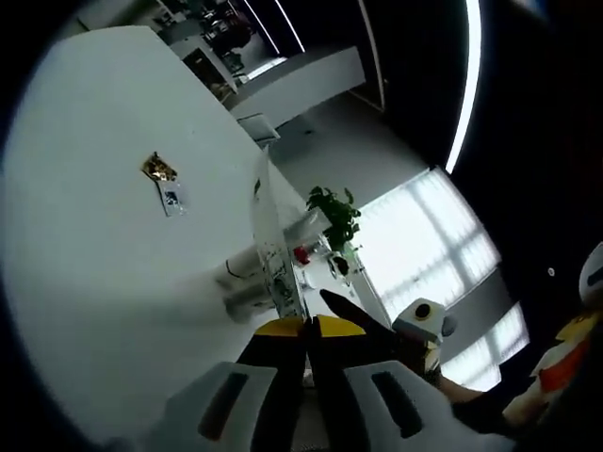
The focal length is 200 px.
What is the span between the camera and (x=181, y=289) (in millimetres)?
202

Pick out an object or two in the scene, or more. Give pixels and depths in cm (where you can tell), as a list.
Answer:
- small crumpled wrapper (161, 169): 25.8 cm
- open white table (85, 245)

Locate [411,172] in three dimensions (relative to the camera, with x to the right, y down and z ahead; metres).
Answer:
(1.563, -0.784, 2.603)

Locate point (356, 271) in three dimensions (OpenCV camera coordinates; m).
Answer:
(0.476, 0.437, 1.810)

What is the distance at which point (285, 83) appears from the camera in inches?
89.82

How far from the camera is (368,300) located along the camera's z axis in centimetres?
226.5

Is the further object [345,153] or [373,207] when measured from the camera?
[345,153]

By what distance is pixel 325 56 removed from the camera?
2.093 metres

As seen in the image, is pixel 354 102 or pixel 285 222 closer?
pixel 285 222

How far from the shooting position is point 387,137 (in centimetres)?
290.4

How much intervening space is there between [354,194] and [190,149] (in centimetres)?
259.4

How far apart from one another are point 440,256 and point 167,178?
2755mm

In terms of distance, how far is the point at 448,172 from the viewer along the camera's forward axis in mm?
2155

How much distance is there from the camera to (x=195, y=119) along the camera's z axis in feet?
1.552

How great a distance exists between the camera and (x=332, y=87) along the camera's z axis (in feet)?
8.457

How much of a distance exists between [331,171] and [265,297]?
2.941m

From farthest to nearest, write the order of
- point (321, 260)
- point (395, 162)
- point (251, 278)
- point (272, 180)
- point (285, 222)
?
point (395, 162) > point (321, 260) > point (272, 180) > point (285, 222) > point (251, 278)

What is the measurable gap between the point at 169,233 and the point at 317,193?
97.8cm
